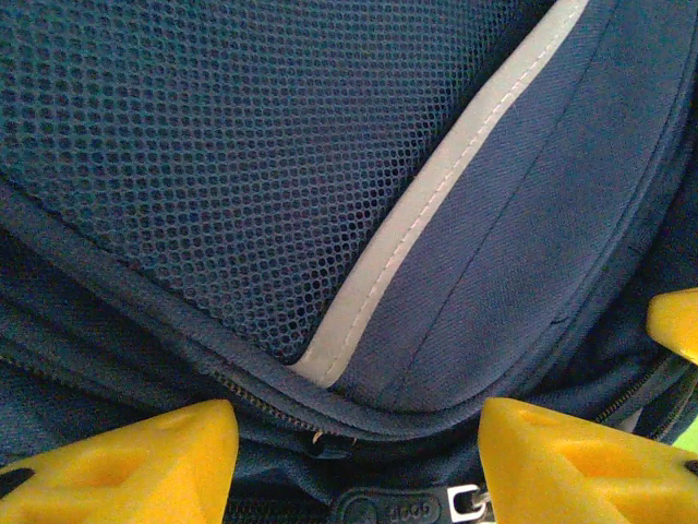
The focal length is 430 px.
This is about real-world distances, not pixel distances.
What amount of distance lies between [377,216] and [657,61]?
0.11 metres

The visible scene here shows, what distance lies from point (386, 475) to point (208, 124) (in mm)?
93

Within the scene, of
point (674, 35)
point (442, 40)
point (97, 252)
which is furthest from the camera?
point (674, 35)

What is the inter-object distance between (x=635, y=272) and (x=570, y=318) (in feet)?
0.14

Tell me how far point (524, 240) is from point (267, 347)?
71 mm

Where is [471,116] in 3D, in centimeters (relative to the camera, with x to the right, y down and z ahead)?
(2.7, -3.3, 9.6)

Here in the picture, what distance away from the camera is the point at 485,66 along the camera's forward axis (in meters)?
0.10

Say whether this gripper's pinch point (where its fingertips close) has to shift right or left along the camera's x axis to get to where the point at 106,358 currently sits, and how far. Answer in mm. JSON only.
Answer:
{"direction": "left", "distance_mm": 46}

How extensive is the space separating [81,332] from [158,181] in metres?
0.03

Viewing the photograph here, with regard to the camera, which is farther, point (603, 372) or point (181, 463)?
point (603, 372)

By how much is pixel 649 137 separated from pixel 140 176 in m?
0.14

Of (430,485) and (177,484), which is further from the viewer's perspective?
(430,485)

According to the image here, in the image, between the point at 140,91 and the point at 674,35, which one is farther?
the point at 674,35

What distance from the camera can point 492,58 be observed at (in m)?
0.10

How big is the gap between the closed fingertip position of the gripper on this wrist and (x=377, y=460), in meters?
0.02

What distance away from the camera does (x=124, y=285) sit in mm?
66

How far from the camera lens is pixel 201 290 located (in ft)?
0.24

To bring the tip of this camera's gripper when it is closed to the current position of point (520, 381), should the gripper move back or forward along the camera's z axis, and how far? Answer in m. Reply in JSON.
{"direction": "forward", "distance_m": 0.036}

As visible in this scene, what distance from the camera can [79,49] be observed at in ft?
0.20

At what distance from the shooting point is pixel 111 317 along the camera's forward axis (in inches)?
2.99

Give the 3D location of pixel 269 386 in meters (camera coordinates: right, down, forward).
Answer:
(-0.015, 0.023, 0.078)

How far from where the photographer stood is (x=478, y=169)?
0.10 meters

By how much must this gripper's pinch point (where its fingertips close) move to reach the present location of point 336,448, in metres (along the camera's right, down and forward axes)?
(-0.005, 0.009, 0.007)

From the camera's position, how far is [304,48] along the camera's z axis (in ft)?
0.27

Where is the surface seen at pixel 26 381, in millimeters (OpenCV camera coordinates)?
(-58, 22, 76)

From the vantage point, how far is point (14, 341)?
71 mm

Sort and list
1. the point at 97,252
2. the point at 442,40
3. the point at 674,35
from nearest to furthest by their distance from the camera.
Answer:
the point at 97,252 < the point at 442,40 < the point at 674,35
